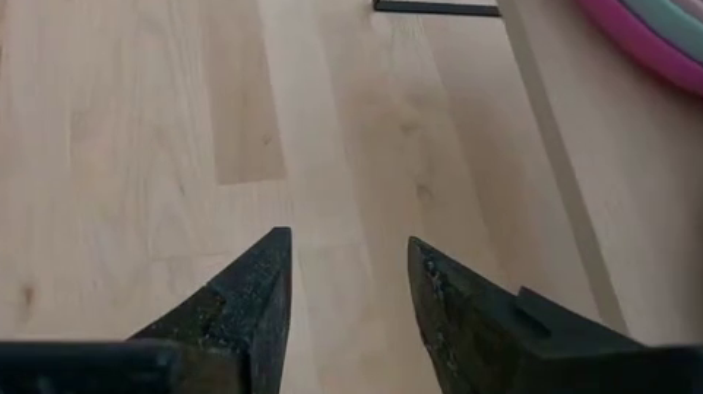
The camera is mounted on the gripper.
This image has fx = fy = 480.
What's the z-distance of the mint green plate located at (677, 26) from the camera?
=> 19.1 cm.
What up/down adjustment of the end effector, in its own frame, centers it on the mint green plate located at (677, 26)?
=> Up by 4.1 cm.
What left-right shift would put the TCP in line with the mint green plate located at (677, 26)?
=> Right by 14.4 cm.
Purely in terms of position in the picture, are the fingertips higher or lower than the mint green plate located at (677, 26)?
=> Lower.
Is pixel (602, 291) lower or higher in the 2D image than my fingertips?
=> Lower.
